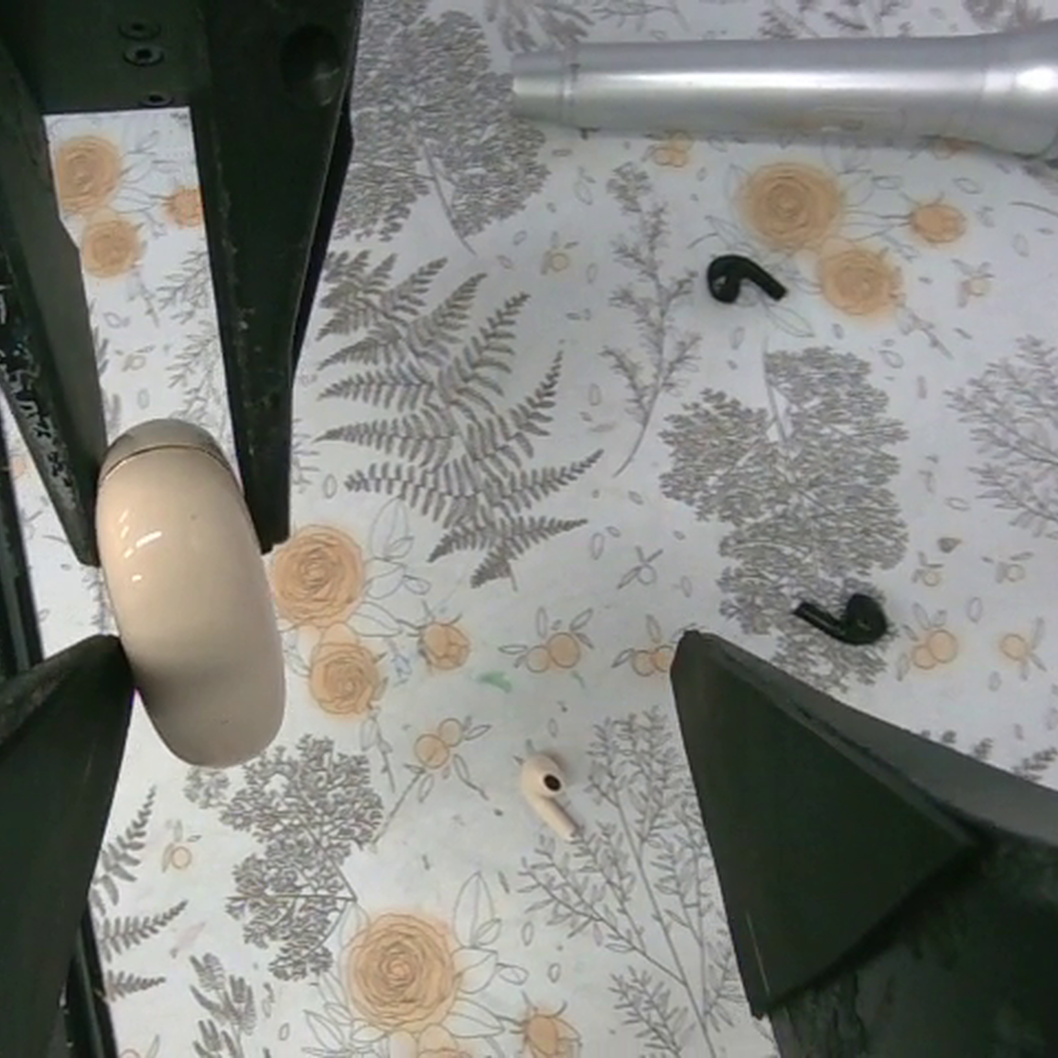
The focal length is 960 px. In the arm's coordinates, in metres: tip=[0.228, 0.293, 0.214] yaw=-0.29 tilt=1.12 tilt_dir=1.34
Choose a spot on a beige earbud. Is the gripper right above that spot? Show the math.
Beige earbud: pixel (545, 796)
Spot straight below the gripper: (478, 722)
Gap right in the image ≈ 0.024 m
Gap up in the image ≈ -0.026 m
Image right, in the arm's axes = (cos(yaw), sin(yaw)) = (cos(-0.29), sin(-0.29)) = (0.958, -0.286)
Image up, in the arm's axes = (-sin(yaw), cos(yaw)) = (0.286, 0.958)
Move = gap right × image right + gap up × image up = 0.024 × (0.958, -0.286) + (-0.026) × (0.286, 0.958) = (0.016, -0.032) m
New position = tip + move = (0.228, 0.293) + (0.016, -0.032) = (0.244, 0.261) m
Distance to move = √(0.016² + (-0.032)²) = 0.036 m
Lined up (within 0.02 m)? 0.036 ≥ 0.02, so no
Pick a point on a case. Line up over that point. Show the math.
Case: pixel (190, 607)
Spot straight below the gripper: (478, 722)
Gap right in the image ≈ -0.028 m
Gap up in the image ≈ 0.005 m
Image right, in the arm's axes = (cos(yaw), sin(yaw)) = (cos(-0.29), sin(-0.29)) = (0.958, -0.286)
Image up, in the arm's axes = (-sin(yaw), cos(yaw)) = (0.286, 0.958)
Move = gap right × image right + gap up × image up = -0.028 × (0.958, -0.286) + 0.005 × (0.286, 0.958) = (-0.025, 0.013) m
New position = tip + move = (0.228, 0.293) + (-0.025, 0.013) = (0.203, 0.306) m
Distance to move = √((-0.025)² + 0.013²) = 0.028 m
Lined up before moving (within 0.02 m)? 0.028 ≥ 0.02, so no
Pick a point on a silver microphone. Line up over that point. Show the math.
Silver microphone: pixel (832, 76)
Spot straight below the gripper: (478, 722)
Gap right in the image ≈ 0.139 m
Gap up in the image ≈ 0.234 m
Image right, in the arm's axes = (cos(yaw), sin(yaw)) = (cos(-0.29), sin(-0.29)) = (0.958, -0.286)
Image up, in the arm's axes = (-sin(yaw), cos(yaw)) = (0.286, 0.958)
Move = gap right × image right + gap up × image up = 0.139 × (0.958, -0.286) + 0.234 × (0.286, 0.958) = (0.200, 0.184) m
New position = tip + move = (0.228, 0.293) + (0.200, 0.184) = (0.428, 0.477) m
Distance to move = √(0.200² + 0.184²) = 0.272 m
Lined up before moving (within 0.02 m)? 0.272 ≥ 0.02, so no
